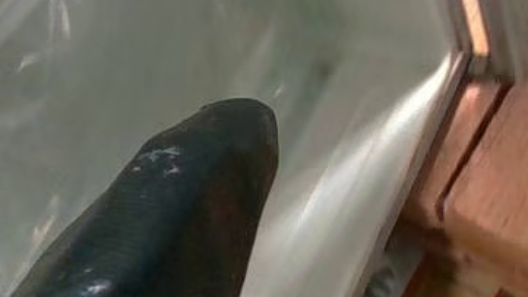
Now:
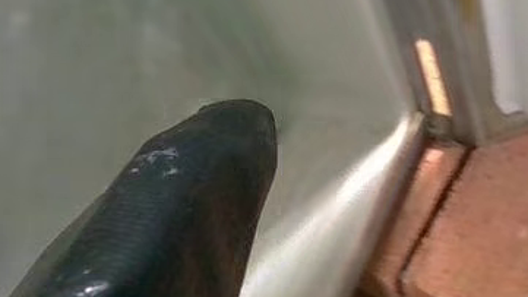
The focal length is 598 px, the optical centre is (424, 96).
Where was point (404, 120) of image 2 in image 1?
[447, 58]
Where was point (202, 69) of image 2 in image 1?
[262, 10]
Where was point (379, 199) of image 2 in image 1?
[423, 132]
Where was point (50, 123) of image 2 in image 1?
[136, 59]
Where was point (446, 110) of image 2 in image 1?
[486, 49]
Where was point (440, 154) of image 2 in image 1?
[479, 91]
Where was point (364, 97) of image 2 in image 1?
[410, 37]
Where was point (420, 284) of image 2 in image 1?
[458, 211]
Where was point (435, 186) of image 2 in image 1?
[473, 121]
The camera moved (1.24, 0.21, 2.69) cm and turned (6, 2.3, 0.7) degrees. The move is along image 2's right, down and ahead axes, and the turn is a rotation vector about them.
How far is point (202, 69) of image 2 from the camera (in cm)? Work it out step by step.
In image 1: (262, 10)
Lens distortion: small
Without the rotation = (262, 10) rotated by (-6, -2.3, -0.7) degrees = (237, 75)
Disparity in x = 237 - 202 = 35 px
Pixels from centre = 237 - 424 = -187 px
Depth = (focal length * move right - pixels from centre * move ahead) / disparity = (598 * 1.24 - (-187) * 2.69) / 35 = (741.52 - (-503.03)) / 35 = 1244.55 / 35 = 35.6 cm
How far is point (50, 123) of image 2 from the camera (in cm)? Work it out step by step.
In image 1: (136, 59)
Lens distortion: small
Without the rotation = (136, 59) rotated by (-6, -2.3, -0.7) degrees = (106, 125)
Disparity in x = 106 - 50 = 56 px
Pixels from centre = 106 - 424 = -318 px
Depth = (focal length * move right - pixels from centre * move ahead) / disparity = (598 * 1.24 - (-318) * 2.69) / 56 = (741.52 - (-855.42)) / 56 = 1596.94 / 56 = 28.5 cm
